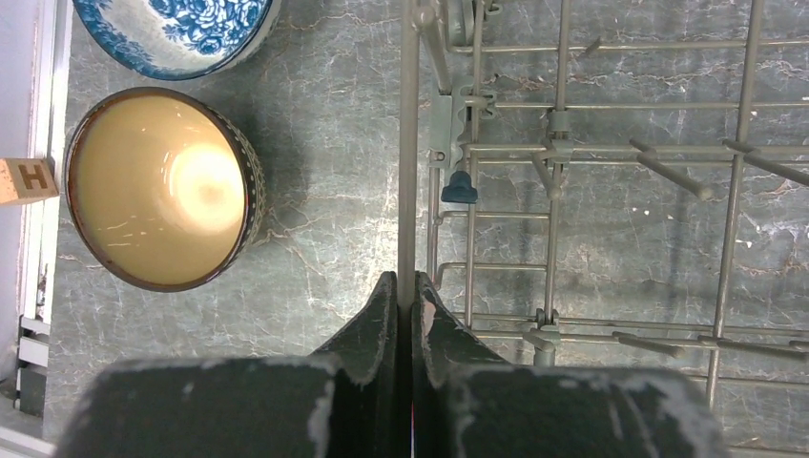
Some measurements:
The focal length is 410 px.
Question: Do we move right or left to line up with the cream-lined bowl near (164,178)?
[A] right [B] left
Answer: B

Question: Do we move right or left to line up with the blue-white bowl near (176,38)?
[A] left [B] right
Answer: A

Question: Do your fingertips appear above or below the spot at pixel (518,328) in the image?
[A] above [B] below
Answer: A

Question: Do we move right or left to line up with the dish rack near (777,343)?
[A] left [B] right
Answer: B

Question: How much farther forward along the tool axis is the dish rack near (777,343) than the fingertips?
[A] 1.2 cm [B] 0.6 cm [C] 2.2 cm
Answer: C

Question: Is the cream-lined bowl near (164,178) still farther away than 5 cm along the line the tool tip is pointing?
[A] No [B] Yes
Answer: B

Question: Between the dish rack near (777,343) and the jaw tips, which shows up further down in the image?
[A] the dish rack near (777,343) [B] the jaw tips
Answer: A

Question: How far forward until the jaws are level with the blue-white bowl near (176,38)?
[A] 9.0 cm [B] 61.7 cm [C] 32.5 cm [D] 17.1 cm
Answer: D

